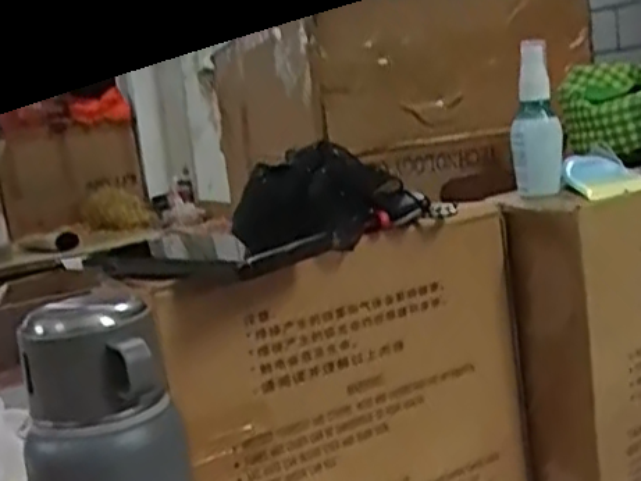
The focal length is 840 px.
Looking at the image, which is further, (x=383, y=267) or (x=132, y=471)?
(x=383, y=267)

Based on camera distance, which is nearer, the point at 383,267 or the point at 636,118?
the point at 383,267

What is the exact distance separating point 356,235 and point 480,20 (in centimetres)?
34.3

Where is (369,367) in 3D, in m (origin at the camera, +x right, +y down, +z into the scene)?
(0.035, 0.091, 0.595)

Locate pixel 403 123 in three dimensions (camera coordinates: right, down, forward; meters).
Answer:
(0.085, -0.120, 0.848)

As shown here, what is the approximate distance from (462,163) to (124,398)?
520 mm

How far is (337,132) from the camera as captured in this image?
83.0cm

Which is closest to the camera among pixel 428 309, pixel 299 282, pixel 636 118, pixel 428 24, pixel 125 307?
pixel 125 307

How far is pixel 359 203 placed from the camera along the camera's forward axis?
0.581 m

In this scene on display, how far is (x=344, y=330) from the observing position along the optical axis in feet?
1.900

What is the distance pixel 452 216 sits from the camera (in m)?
0.608

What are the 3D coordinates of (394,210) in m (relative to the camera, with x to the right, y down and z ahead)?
(0.051, -0.021, 0.582)

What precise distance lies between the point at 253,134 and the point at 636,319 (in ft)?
1.985

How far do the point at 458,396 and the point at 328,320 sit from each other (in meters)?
0.133

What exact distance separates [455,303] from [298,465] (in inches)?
6.52

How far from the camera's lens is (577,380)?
0.619m

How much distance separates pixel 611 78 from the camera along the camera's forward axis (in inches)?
29.38

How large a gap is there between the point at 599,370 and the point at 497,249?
11.7cm

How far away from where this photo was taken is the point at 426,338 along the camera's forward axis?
0.617 m

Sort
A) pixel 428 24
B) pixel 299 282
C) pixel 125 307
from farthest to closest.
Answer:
pixel 428 24, pixel 299 282, pixel 125 307

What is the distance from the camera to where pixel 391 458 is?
61.0 centimetres

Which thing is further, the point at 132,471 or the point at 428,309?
the point at 428,309

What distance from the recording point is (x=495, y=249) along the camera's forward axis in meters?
0.635
